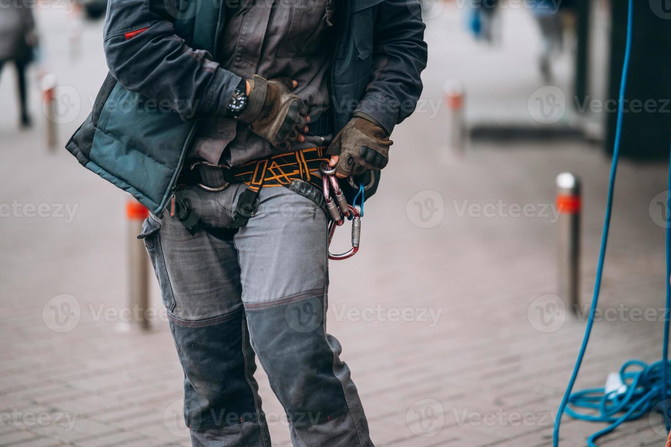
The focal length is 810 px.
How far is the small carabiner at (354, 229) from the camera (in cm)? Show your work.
Endpoints: (349, 205), (346, 259)
Physical size ~ 16.8 cm
Apparent size = sqrt((349 - 346)**2 + (259 - 205)**2) = 54 px
Distance from the camera = focal length * physical size / apparent size = 810 * 16.8 / 54 = 252.0 cm
